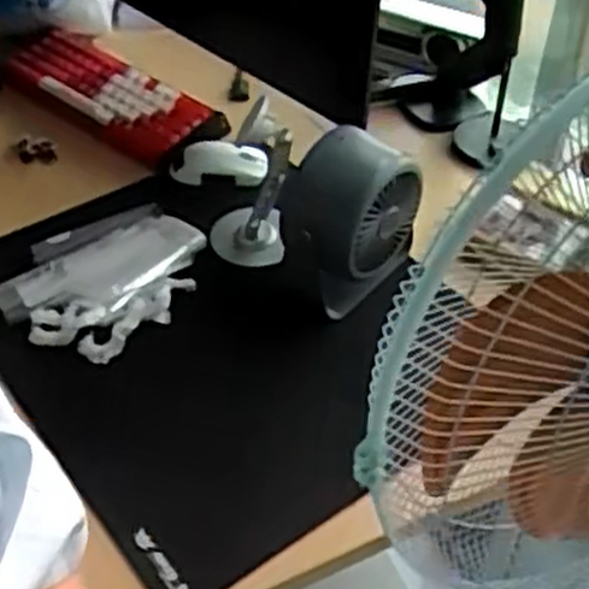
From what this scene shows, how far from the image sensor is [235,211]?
986 millimetres

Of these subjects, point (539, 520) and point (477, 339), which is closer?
point (477, 339)

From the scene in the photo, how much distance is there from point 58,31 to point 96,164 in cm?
20.3

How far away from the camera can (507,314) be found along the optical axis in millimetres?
488

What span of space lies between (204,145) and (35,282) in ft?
0.76

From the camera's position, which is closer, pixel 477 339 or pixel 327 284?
pixel 477 339

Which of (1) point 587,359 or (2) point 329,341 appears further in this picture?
(2) point 329,341

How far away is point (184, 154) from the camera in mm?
1001

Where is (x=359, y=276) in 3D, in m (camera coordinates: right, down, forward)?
(0.062, -0.017, 0.874)

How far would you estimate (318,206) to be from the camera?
0.85m

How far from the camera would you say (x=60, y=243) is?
90.5cm

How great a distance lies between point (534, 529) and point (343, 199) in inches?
12.77

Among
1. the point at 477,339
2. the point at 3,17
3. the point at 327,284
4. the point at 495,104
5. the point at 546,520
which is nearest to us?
the point at 477,339

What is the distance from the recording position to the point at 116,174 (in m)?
1.04

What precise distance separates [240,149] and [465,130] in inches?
10.86

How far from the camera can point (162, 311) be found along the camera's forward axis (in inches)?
34.58

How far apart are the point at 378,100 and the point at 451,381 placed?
2.138 feet

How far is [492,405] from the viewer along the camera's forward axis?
0.52 m

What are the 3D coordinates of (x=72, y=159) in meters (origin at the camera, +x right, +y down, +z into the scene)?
(-0.252, -0.153, 1.052)

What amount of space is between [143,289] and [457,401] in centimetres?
43.6

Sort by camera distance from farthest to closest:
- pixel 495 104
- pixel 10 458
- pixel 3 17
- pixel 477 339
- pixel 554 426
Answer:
1. pixel 3 17
2. pixel 495 104
3. pixel 554 426
4. pixel 477 339
5. pixel 10 458

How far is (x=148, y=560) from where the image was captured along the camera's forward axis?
71.9 cm

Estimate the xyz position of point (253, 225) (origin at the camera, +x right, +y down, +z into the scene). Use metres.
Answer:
(-0.042, -0.071, 0.959)
